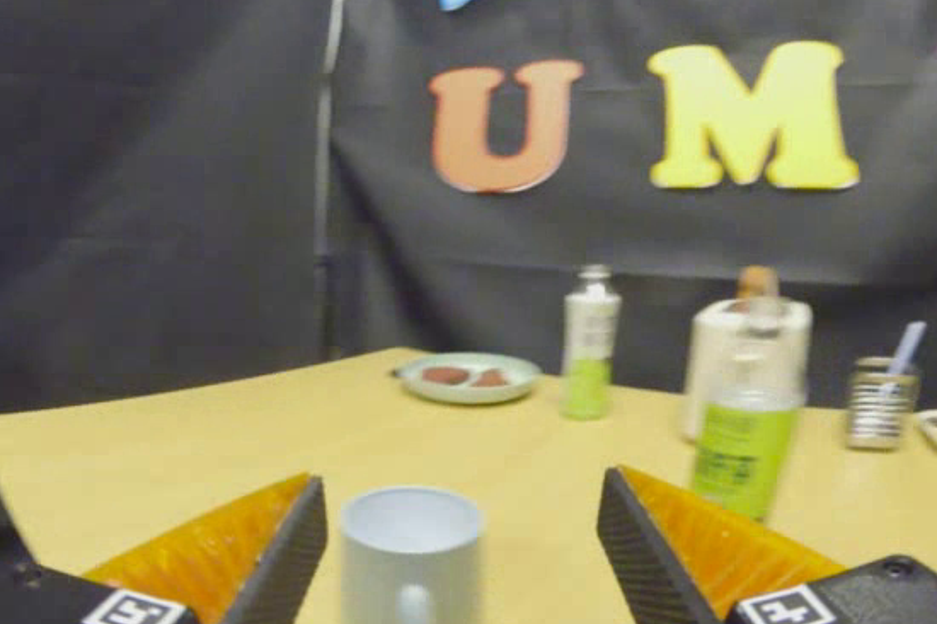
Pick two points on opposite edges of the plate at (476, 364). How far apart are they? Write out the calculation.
Real size ≈ 20.6 cm
Edges: (397, 378), (537, 378)
Apparent size = 537 − 397 = 140 px
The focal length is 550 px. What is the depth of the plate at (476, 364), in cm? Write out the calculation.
Distance from the camera = focal length × real size / apparent size = 550 × 20.6 / 140 = 80.9 cm
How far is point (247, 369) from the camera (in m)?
1.110
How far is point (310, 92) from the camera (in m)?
1.194
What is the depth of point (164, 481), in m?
0.366
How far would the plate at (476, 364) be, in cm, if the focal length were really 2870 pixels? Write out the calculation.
Distance from the camera = focal length × real size / apparent size = 2870 × 20.6 / 140 = 422.3 cm
